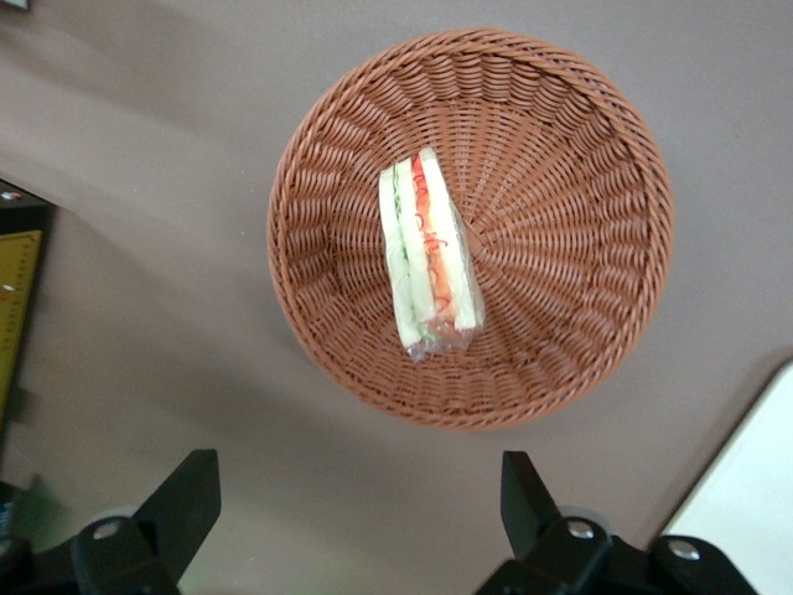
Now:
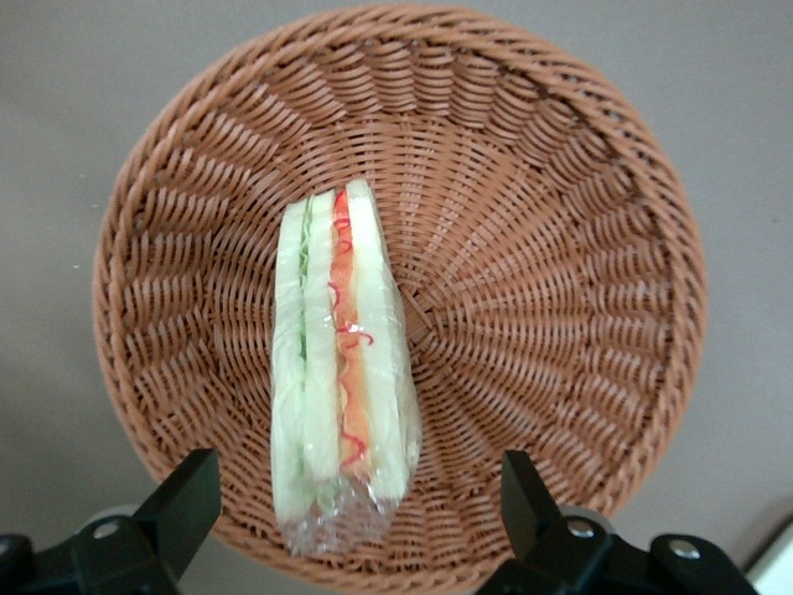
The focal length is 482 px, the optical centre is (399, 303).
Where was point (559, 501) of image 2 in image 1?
[585, 356]
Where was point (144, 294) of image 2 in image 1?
[296, 241]
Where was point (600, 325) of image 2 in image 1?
[606, 229]
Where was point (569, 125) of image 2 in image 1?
[563, 92]
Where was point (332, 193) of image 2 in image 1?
[409, 160]
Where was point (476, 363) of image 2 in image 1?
[519, 266]
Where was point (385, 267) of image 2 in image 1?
[451, 201]
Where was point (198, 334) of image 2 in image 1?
[328, 267]
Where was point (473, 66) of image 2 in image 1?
[494, 62]
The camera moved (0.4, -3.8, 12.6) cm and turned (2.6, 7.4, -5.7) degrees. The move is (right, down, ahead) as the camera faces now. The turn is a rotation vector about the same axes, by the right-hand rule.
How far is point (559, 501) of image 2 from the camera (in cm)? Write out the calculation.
Same point in image 1: (585, 356)
Lens distortion: small
Without the rotation = (585, 356) rotated by (-2.6, -7.4, 5.7) degrees = (511, 390)
Parallax in y = 390 - 501 = -111 px
Pixels from centre = 390 - 303 = 87 px
Depth = (focal length * move down - pixels from centre * move ahead) / parallax = (482 * (-3.8) - 87 * 12.6) / (-111) = (-1831.6 - 1096.2) / (-111) = -2927.8 / (-111) = 26.4 cm
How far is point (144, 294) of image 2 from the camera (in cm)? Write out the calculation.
Same point in image 1: (296, 241)
Lens distortion: small
Without the rotation = (296, 241) rotated by (-2.6, -7.4, 5.7) degrees = (235, 248)
Parallax in x = 235 - 144 = 91 px
Pixels from centre = 235 - 399 = -164 px
Depth = (focal length * move right - pixels from centre * move ahead) / parallax = (482 * 0.4 - (-164) * 12.6) / 91 = (192.8 - (-2066.4)) / 91 = 2259.2 / 91 = 24.8 cm
